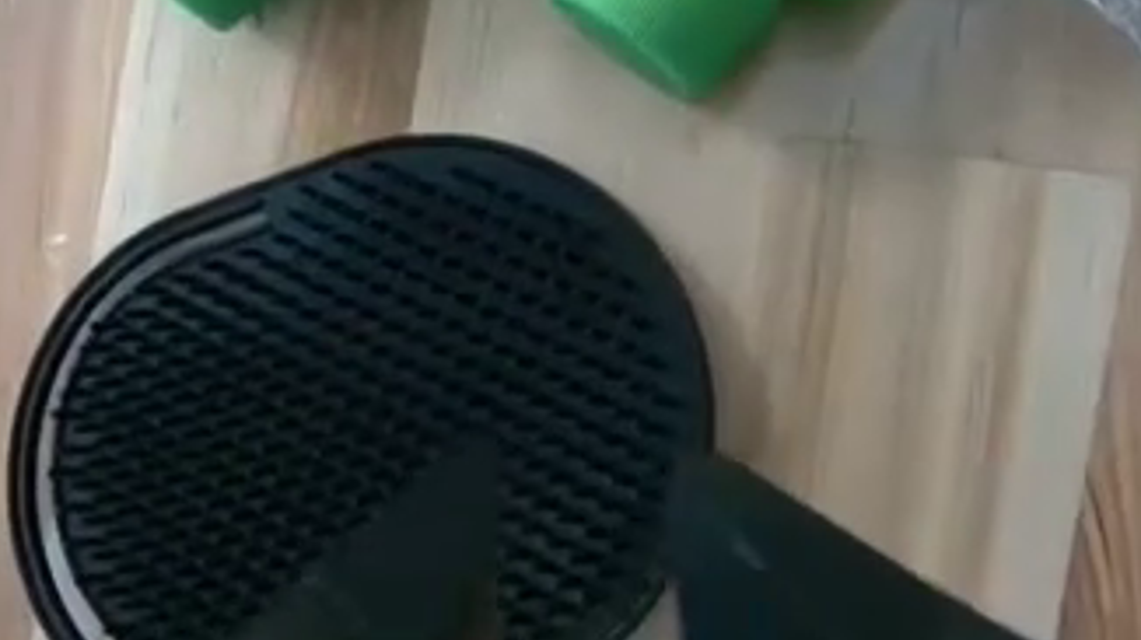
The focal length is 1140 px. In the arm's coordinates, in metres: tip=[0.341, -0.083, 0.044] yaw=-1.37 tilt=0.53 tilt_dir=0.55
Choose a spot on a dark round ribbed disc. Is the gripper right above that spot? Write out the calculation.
Dark round ribbed disc: pixel (365, 421)
Where the gripper would land: (611, 507)
Error right in the image ≈ -0.031 m
Error up in the image ≈ 0.011 m
Image right, in the arm's axes = (cos(yaw), sin(yaw)) = (cos(-1.37), sin(-1.37)) = (0.199, -0.980)
Image up, in the arm's axes = (-sin(yaw), cos(yaw)) = (0.980, 0.199)
Move = error right * image right + error up * image up = -0.031 * (0.199, -0.980) + 0.011 * (0.980, 0.199) = (0.005, 0.033) m
Target = tip + move = (0.341, -0.083) + (0.005, 0.033) = (0.346, -0.050) m
Distance to move = sqrt(0.005^2 + 0.033^2) = 0.033 m
Lined up (within 0.02 m)? 0.033 >= 0.02, so no
